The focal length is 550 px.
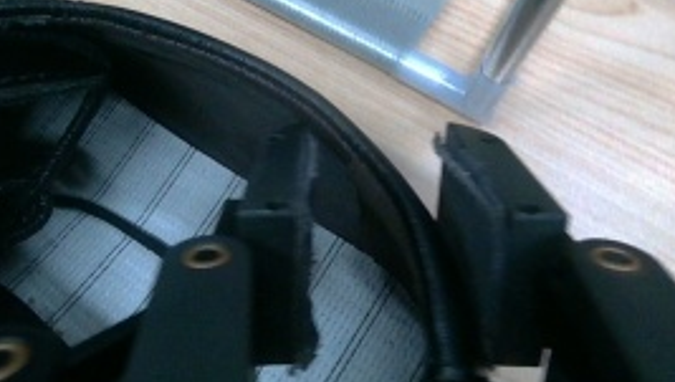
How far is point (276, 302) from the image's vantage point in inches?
3.03

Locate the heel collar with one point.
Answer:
(206, 84)

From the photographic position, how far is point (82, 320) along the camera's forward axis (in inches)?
5.98

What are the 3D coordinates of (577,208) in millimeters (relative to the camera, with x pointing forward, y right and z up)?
(180, 77, -5)

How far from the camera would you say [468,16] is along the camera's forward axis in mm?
198

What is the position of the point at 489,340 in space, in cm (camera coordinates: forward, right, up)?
(8.3, 2.2, -2.2)

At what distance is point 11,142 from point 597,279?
14.8 cm

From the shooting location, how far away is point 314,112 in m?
0.126

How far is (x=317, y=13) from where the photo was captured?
18.5cm

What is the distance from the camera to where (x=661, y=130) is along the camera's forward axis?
0.189 m

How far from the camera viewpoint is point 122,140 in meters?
0.171

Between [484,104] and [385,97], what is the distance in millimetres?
33

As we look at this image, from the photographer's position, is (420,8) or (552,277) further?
(420,8)

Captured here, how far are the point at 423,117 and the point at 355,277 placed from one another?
59 mm

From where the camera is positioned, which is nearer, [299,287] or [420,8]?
[299,287]

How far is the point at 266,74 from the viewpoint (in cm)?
12.7

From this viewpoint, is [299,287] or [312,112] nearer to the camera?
[299,287]

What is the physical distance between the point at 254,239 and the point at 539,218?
39mm
